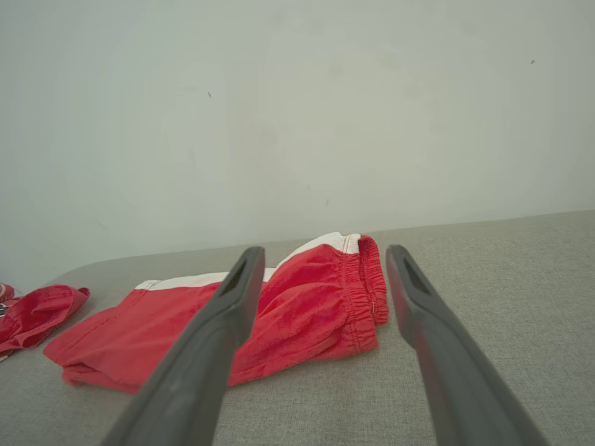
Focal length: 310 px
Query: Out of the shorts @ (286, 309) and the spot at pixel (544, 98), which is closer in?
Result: shorts @ (286, 309)
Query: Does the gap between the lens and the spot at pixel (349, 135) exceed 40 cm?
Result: Yes
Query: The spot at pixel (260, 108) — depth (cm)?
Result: 57.0
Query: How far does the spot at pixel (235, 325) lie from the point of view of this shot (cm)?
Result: 8.3
